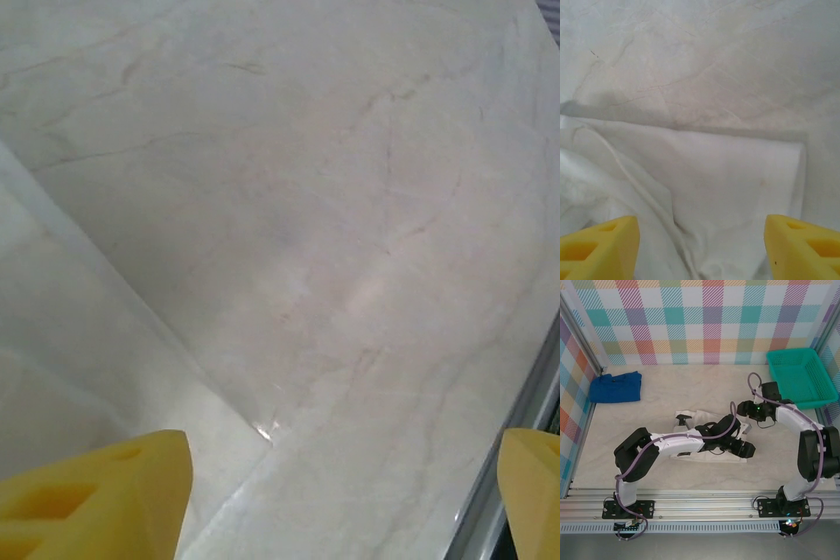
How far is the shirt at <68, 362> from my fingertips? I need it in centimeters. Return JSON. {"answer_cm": 9.7}
